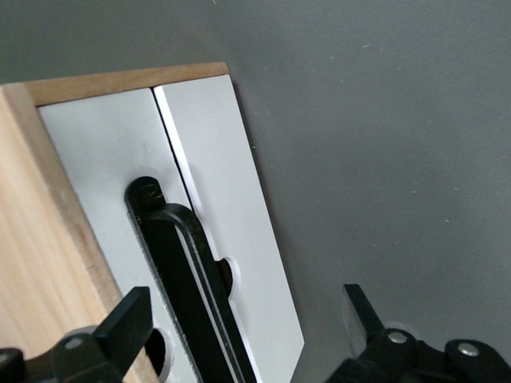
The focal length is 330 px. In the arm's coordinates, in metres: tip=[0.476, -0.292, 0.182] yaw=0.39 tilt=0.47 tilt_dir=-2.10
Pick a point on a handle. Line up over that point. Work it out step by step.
Handle: pixel (176, 263)
Where the gripper would land: (329, 179)
Error right in the image ≈ -0.068 m
Error up in the image ≈ -0.010 m
Image right, in the arm's axes = (cos(yaw), sin(yaw)) = (cos(0.39), sin(0.39)) = (0.925, 0.380)
Image up, in the arm's axes = (-sin(yaw), cos(yaw)) = (-0.380, 0.925)
Move = error right × image right + error up × image up = -0.068 × (0.925, 0.380) + (-0.010) × (-0.380, 0.925) = (-0.059, -0.035) m
New position = tip + move = (0.476, -0.292) + (-0.059, -0.035) = (0.417, -0.327) m
Length of the move = √((-0.059)² + (-0.035)²) = 0.069 m
Lined up already (within 0.02 m)? 0.069 ≥ 0.02, so no
